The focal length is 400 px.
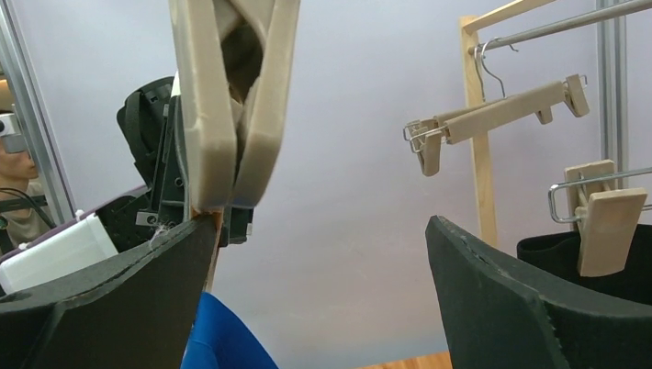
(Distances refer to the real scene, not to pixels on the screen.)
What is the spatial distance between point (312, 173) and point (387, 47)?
10.29 inches

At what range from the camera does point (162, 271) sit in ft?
0.352

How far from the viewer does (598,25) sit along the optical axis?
675 mm

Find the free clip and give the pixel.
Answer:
(230,75)

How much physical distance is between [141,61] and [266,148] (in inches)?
27.39

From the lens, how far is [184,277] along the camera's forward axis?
0.123 m

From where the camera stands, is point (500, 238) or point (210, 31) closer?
point (210, 31)

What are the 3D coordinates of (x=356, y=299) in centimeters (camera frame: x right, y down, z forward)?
(6.1, 22.8, 78.8)

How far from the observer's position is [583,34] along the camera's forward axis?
0.680 metres

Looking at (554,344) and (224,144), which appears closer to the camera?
(554,344)

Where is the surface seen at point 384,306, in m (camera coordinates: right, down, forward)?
(0.117, 0.242, 0.791)

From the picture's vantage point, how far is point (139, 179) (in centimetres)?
74.3

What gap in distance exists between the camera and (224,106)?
4.02 inches

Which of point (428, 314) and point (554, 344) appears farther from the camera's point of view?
point (428, 314)

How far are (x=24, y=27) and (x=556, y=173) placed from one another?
999mm

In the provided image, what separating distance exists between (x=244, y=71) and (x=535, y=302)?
9.3 cm

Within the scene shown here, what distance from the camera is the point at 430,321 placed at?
0.798 metres

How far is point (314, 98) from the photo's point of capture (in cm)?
70.2
